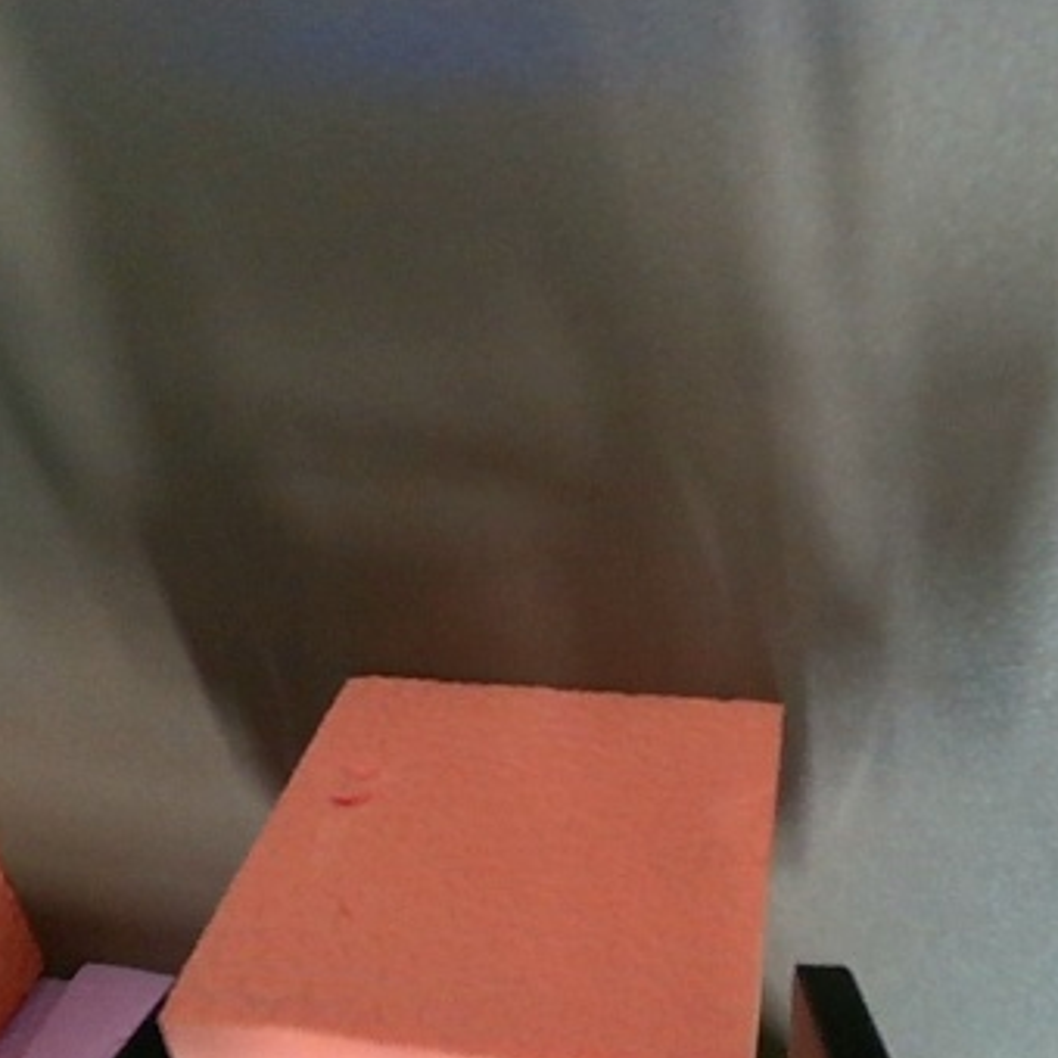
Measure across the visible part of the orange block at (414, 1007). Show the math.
True size ≈ 5.7 cm
Endpoints: (174, 991), (755, 1030)
Size in pixels = sqrt((755 - 174)^2 + (1030 - 991)^2) = 582 px
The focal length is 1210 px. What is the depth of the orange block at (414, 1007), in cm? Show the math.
Distance = focal length * true size / size in pixels = 1210 * 5.7 / 582 = 11.9 cm
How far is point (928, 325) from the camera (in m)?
0.129
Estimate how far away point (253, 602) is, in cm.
16.5
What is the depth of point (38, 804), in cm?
19.4
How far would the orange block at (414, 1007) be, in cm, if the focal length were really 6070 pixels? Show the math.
Distance = focal length * true size / size in pixels = 6070 * 5.7 / 582 = 59.4 cm
